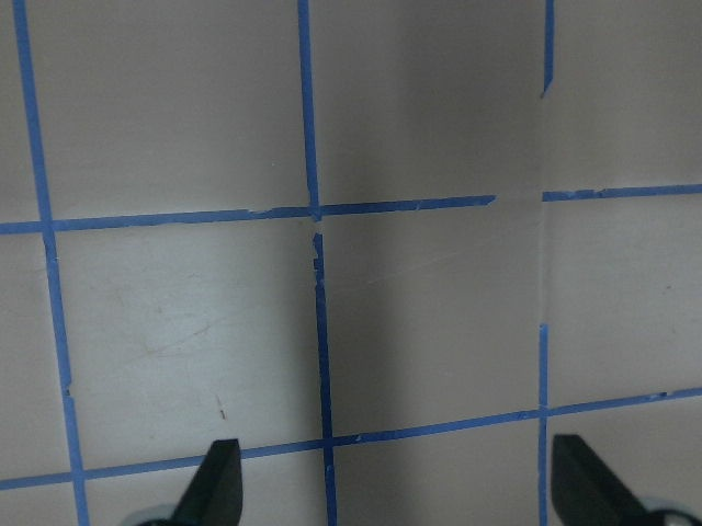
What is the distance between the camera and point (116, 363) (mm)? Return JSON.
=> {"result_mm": 480}
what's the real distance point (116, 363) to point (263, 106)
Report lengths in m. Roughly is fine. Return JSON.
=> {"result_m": 0.28}
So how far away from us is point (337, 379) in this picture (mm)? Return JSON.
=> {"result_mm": 520}
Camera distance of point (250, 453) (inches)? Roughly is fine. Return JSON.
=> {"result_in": 20}
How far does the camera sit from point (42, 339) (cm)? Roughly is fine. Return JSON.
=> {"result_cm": 47}
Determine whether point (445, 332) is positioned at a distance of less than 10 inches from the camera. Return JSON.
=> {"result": false}
